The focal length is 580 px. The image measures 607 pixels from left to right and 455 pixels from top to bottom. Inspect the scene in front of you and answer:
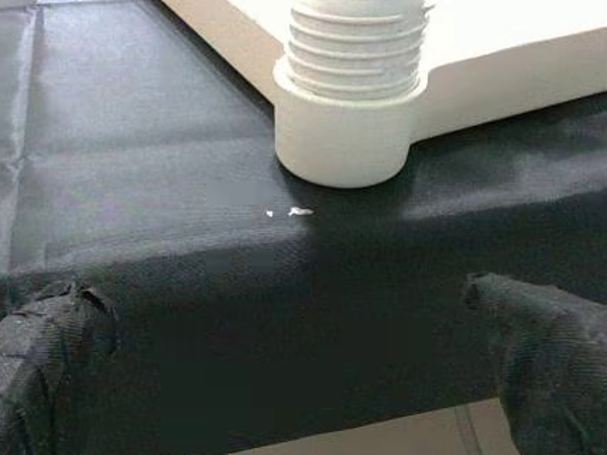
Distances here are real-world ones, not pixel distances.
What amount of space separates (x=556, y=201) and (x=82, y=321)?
0.539 ft

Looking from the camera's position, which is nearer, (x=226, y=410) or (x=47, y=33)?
(x=226, y=410)

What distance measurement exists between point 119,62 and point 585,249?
0.226 metres

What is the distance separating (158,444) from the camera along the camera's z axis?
19.4 centimetres

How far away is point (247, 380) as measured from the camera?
191 millimetres

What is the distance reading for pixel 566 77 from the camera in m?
0.239

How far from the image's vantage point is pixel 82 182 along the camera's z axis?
0.656 ft

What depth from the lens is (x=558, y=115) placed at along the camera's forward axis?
0.245m

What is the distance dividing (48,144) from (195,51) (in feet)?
0.353

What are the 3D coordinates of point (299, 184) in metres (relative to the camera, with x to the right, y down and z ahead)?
(-0.002, -0.015, 0.203)

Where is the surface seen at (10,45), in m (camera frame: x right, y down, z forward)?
(-0.159, -0.099, 0.300)

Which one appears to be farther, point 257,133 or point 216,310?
point 257,133

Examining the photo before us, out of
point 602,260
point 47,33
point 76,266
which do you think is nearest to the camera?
point 76,266

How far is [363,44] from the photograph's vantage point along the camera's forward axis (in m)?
0.182

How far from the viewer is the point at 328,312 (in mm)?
187

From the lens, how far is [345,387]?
204mm

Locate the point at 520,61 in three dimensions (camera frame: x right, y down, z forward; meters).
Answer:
(0.081, -0.062, 0.223)

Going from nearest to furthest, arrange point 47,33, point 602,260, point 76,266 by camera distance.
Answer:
point 76,266, point 602,260, point 47,33

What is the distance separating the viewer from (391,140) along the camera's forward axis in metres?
0.197

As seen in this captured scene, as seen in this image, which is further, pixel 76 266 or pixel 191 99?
pixel 191 99

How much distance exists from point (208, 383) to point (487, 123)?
0.151 metres

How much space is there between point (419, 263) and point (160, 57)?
183mm

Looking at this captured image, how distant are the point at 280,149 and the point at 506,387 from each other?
136 mm
